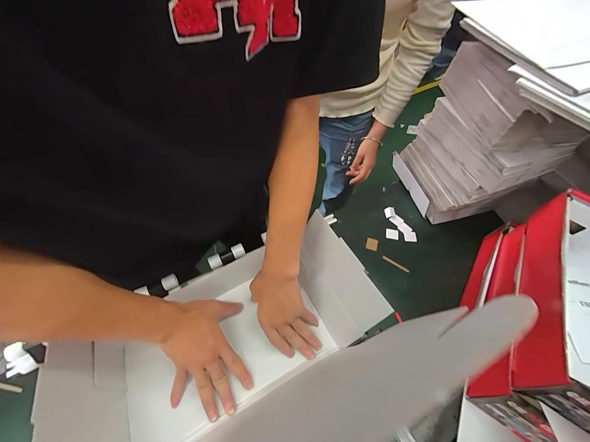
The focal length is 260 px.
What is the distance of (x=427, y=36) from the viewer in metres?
0.560

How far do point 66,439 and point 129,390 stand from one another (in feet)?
0.431

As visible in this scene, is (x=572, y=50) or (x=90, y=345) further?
(x=572, y=50)

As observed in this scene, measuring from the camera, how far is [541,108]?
31.3cm

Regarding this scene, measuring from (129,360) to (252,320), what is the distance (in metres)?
0.211

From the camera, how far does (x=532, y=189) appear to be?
49.9 cm

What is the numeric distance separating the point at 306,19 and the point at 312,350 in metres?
0.433

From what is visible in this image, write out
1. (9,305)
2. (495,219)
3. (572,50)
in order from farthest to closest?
(572,50) > (495,219) > (9,305)

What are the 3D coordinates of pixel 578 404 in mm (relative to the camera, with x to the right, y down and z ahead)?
(265, 172, 242)

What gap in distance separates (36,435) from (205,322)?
189 mm

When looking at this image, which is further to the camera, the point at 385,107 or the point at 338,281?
the point at 385,107

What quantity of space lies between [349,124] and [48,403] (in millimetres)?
797

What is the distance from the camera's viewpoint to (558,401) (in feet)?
0.832

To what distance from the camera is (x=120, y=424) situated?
1.187ft

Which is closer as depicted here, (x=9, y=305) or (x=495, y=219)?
(x=9, y=305)

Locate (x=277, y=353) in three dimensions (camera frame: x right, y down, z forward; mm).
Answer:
(-29, 222, 434)

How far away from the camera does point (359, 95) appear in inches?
27.37

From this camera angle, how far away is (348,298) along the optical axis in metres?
0.389

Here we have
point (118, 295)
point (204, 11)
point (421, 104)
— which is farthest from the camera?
point (421, 104)

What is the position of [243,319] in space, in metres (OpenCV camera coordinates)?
(-0.093, 0.178, 0.466)

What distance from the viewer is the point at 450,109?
47.3cm

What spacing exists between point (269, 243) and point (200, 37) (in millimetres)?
251

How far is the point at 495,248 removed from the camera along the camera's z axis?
49.0 cm
